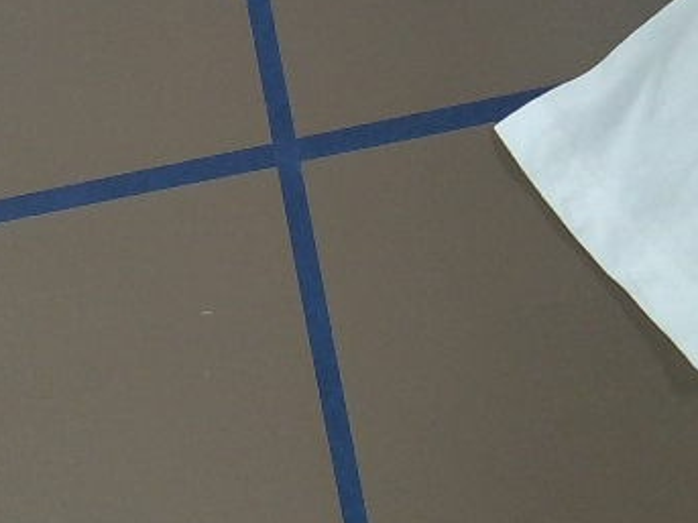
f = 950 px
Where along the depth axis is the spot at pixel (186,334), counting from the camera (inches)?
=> 15.6in
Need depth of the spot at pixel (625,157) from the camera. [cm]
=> 39.8cm
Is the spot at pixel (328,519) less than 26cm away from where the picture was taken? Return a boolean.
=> false
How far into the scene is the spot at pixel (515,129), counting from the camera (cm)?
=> 39.7cm
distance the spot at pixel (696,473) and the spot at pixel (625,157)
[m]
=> 0.129m
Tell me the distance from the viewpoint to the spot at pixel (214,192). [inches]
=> 15.7in
